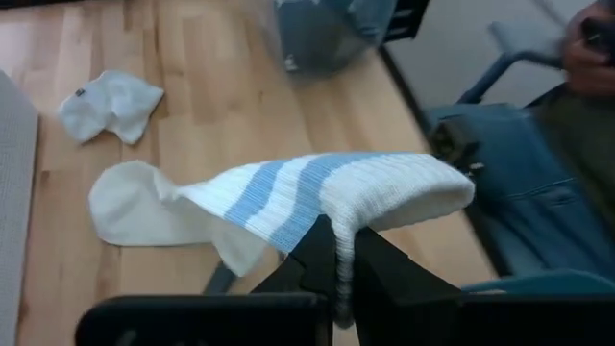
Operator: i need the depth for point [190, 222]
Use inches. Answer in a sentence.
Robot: Measured from the camera, point [190, 222] is 13.3 in away.
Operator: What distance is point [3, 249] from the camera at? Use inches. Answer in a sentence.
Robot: Relative to the camera, point [3, 249] sits at a depth of 11.2 in.
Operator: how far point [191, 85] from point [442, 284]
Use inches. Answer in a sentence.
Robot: Measured in 3D, the distance from point [191, 85] to point [442, 284] is 17.5 in.
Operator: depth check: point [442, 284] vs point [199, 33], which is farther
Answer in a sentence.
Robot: Between point [442, 284] and point [199, 33], the object deeper in the scene is point [199, 33].
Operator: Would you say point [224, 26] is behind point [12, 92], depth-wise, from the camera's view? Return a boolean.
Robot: true
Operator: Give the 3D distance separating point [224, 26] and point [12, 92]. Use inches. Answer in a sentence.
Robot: Point [12, 92] lies at a distance from point [224, 26] of about 11.1 in.
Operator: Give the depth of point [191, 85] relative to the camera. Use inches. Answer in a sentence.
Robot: The camera depth at point [191, 85] is 17.1 in.
